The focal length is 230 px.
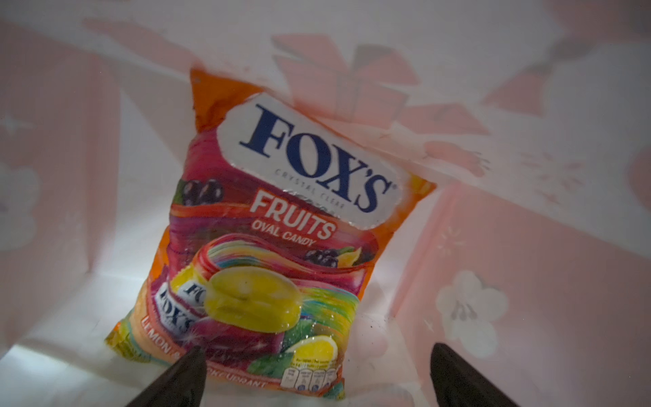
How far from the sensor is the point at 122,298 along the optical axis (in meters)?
0.19

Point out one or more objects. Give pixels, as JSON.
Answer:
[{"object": "paper bag", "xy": [528, 268]}]

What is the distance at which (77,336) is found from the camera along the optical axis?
6.75 inches

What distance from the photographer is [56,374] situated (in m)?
0.15

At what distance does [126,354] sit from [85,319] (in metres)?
0.05

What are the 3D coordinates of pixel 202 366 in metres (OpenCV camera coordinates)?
(-0.044, 0.052, 0.089)

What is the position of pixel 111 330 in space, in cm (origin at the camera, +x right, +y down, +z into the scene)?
(-15.8, 7.7, 17.5)

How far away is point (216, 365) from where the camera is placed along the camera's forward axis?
15.9 cm

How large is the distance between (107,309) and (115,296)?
0.038ft

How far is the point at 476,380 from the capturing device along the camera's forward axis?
7.0 cm

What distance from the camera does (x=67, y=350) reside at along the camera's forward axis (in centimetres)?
16.5

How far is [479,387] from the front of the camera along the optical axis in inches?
2.66

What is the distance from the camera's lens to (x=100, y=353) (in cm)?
16.4

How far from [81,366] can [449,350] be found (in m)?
0.23
